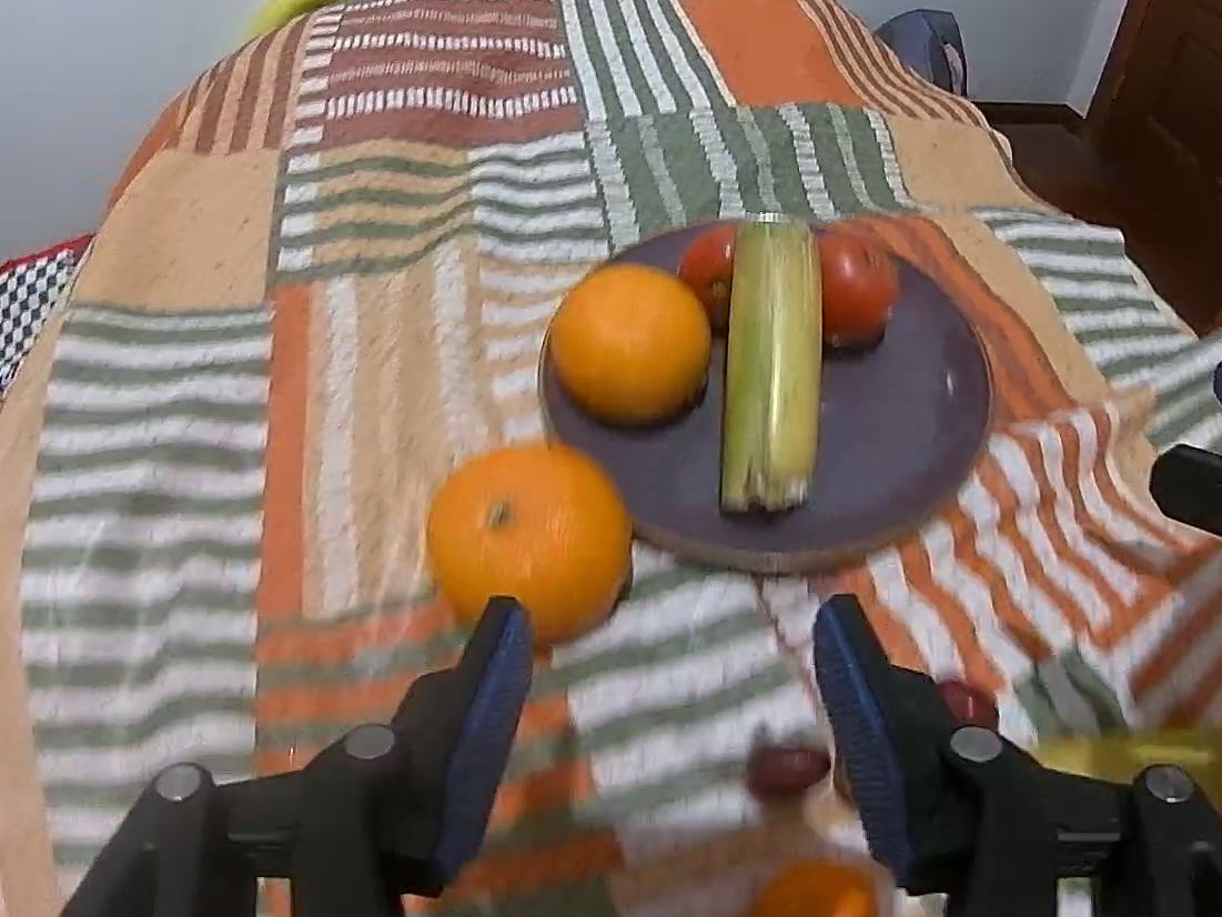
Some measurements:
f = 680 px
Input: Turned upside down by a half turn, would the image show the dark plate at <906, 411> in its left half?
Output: Yes
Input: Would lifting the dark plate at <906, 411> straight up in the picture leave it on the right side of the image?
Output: Yes
